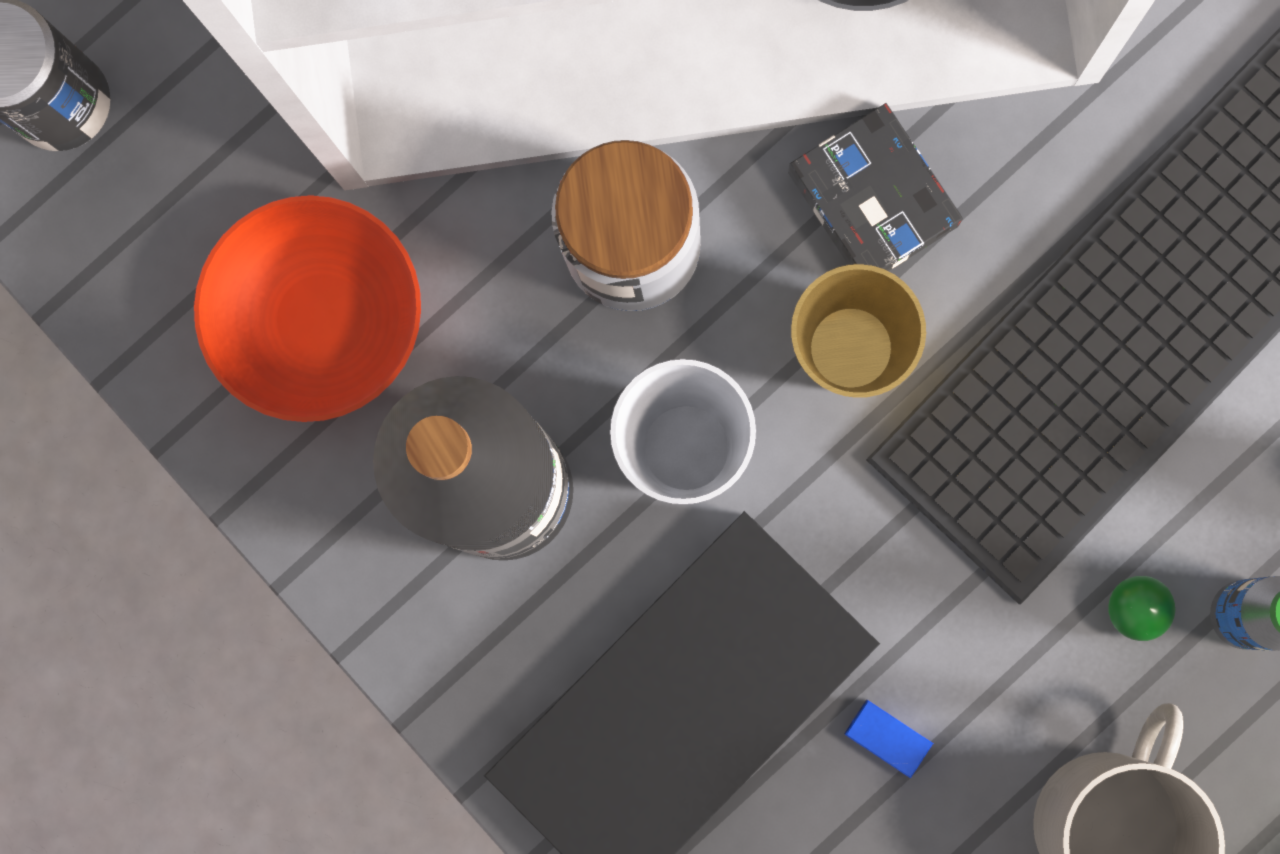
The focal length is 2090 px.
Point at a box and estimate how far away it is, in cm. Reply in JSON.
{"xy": [875, 192], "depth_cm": 129.6}
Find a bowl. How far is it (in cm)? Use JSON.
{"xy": [307, 308], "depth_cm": 132.9}
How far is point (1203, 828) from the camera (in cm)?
120.3
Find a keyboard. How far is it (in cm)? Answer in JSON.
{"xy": [1108, 347], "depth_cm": 129.3}
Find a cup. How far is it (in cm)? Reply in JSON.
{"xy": [858, 331], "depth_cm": 131.4}
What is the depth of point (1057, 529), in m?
1.284
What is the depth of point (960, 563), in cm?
130.1
